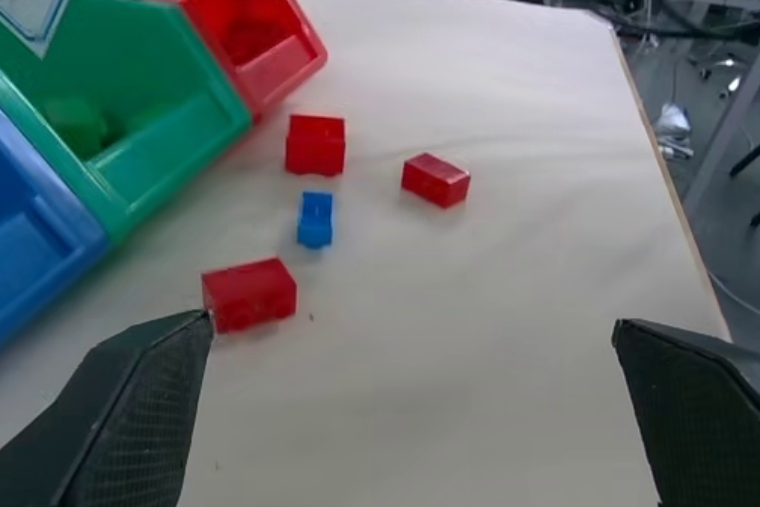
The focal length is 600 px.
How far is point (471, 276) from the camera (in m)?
0.267
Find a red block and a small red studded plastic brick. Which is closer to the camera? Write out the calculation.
Red block: at (246, 294), depth ~ 22.0 cm
Small red studded plastic brick: at (317, 139), depth ~ 31.5 cm
Depths: 22.0 < 31.5
Closer to the camera: red block
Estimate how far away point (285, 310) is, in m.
0.231
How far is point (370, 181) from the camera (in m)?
0.325
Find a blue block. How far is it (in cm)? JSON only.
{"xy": [317, 202], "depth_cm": 28.0}
